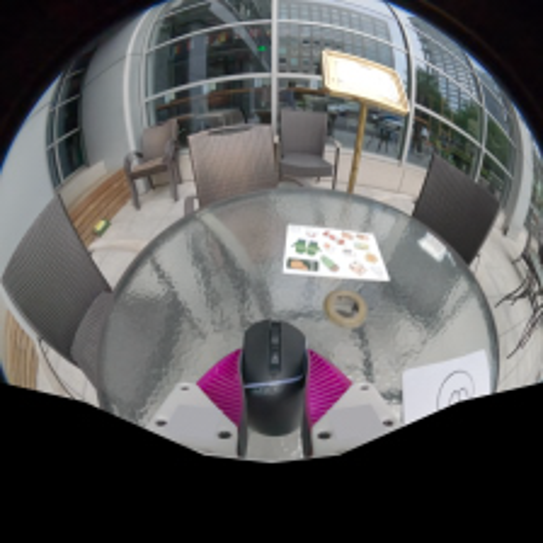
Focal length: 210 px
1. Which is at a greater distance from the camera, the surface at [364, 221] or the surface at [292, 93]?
the surface at [292, 93]
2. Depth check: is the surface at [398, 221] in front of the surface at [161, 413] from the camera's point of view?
no
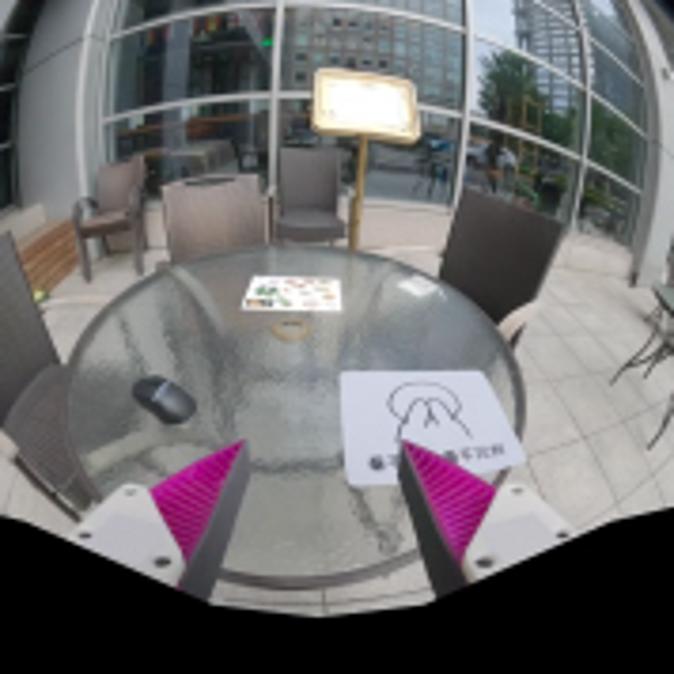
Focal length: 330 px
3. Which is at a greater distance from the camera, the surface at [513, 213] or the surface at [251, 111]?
the surface at [251, 111]
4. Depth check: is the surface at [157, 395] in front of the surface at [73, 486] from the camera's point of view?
yes
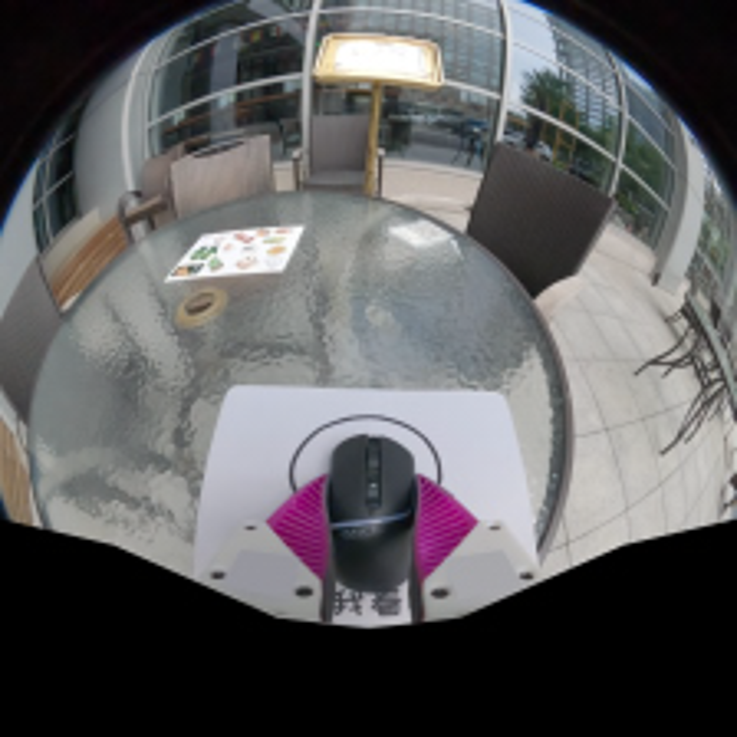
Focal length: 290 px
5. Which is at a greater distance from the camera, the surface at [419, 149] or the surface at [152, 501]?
the surface at [419, 149]
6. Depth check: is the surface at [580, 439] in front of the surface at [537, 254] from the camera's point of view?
no
